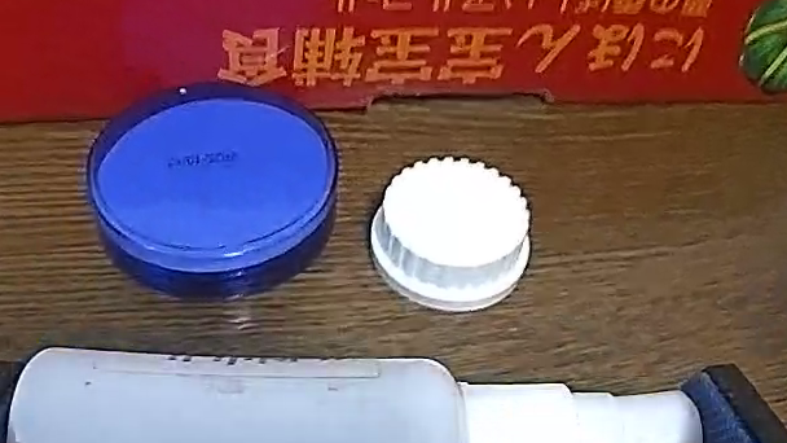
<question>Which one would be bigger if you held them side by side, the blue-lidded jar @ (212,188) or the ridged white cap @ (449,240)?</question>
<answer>blue-lidded jar</answer>
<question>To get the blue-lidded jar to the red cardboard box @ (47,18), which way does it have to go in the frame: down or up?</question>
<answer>up</answer>
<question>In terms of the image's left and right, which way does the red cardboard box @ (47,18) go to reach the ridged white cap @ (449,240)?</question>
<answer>right</answer>
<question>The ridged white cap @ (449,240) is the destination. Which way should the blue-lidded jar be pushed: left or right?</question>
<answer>right</answer>
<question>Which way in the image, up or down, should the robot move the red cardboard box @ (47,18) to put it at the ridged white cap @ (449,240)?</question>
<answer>down</answer>
